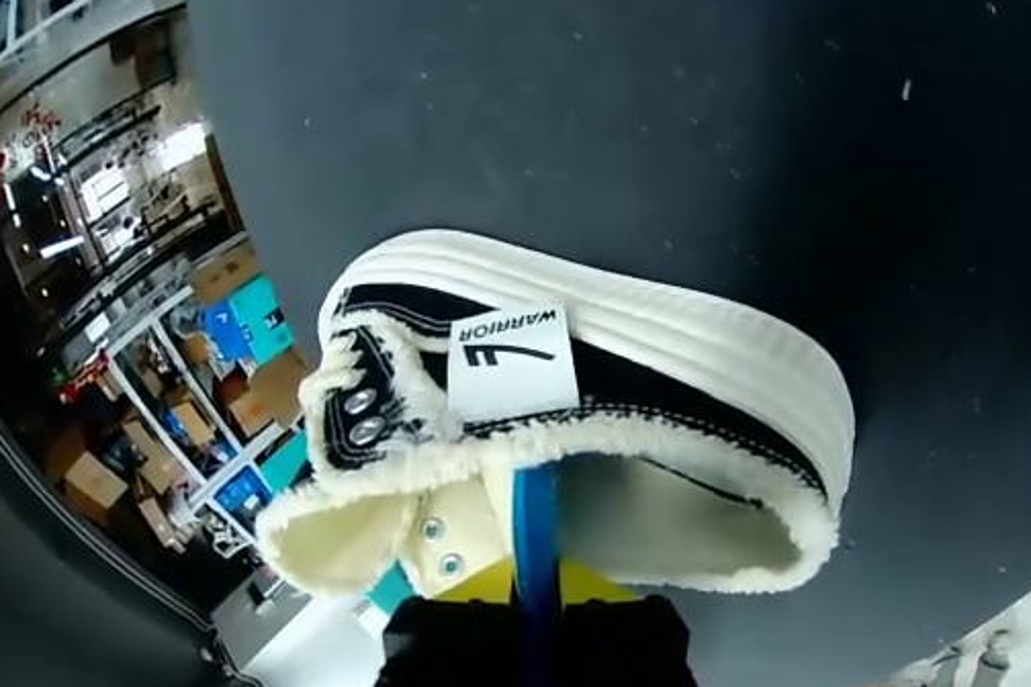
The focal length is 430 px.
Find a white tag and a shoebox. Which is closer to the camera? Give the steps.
White tag: pixel (508, 356), depth ≈ 11.2 cm
Shoebox: pixel (217, 279), depth ≈ 118.6 cm
Compare the depths: 11.2 < 118.6
Closer to the camera: white tag
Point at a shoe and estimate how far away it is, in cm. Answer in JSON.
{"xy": [702, 444], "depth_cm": 8.8}
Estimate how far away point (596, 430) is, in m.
0.09
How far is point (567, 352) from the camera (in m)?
0.11
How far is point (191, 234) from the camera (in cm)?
181.4
